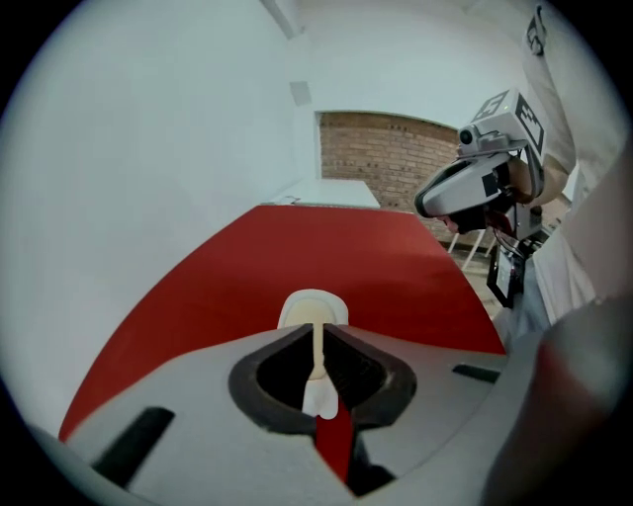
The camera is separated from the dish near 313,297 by 18.4cm.
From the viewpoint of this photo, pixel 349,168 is 159.8cm away.
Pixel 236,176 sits 59.2cm from the camera.
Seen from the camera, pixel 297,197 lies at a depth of 89.2cm.
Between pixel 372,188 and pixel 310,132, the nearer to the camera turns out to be pixel 310,132.
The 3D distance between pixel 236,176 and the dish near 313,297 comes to 67.7cm.
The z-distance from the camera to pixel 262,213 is 66.5cm.
